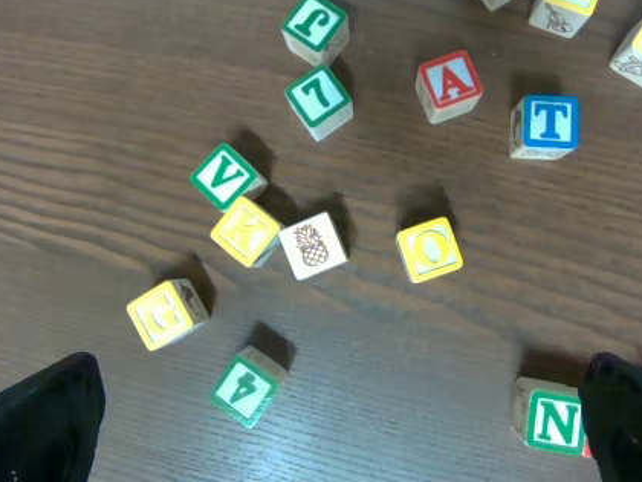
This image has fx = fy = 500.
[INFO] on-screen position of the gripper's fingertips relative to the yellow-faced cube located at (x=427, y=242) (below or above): Below
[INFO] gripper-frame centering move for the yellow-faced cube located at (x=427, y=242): Right 5.0 cm, then down 6.6 cm
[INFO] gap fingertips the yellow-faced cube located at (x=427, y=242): 18.7 cm
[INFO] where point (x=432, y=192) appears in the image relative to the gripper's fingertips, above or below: Above
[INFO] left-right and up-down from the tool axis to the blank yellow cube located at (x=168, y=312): Left 9.5 cm, then down 10.5 cm
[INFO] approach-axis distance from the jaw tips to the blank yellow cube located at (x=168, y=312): 15.5 cm
